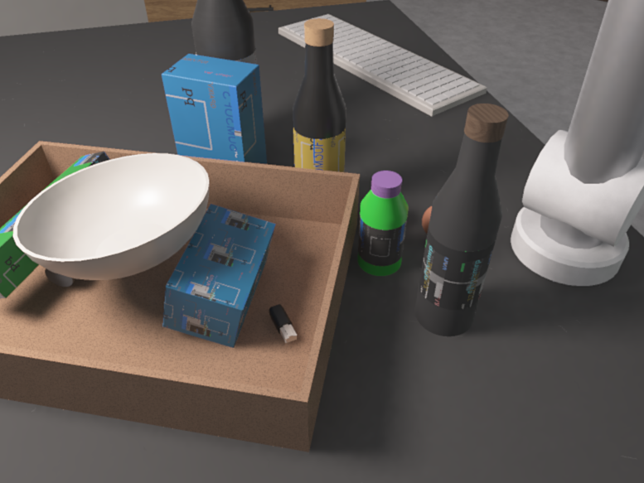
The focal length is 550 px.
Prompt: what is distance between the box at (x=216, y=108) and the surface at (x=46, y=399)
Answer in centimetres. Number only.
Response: 35

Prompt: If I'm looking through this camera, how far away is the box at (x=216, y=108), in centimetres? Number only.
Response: 64

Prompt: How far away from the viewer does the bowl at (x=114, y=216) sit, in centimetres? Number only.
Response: 60

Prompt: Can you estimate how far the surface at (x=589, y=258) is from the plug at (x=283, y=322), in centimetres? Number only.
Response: 33

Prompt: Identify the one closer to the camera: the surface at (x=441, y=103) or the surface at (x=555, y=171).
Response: surface at (x=555, y=171)

